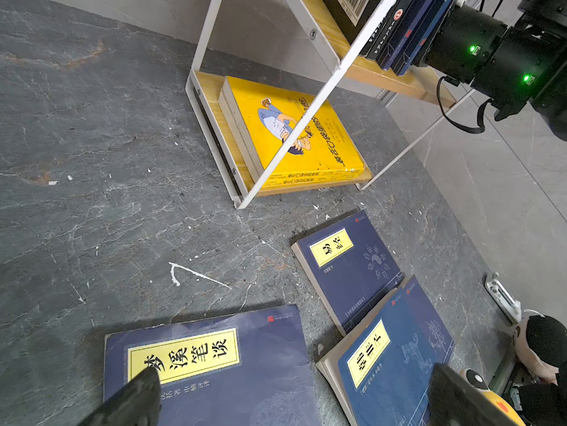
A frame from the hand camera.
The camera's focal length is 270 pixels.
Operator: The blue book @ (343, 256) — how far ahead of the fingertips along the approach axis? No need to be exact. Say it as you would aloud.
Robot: Twenty-nine centimetres.
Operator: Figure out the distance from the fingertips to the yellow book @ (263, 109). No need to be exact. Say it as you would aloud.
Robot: Thirty-five centimetres.
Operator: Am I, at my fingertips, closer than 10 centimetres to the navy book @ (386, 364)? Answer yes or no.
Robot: No.
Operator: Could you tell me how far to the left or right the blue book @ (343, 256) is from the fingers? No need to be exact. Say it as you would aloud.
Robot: Right eight centimetres.
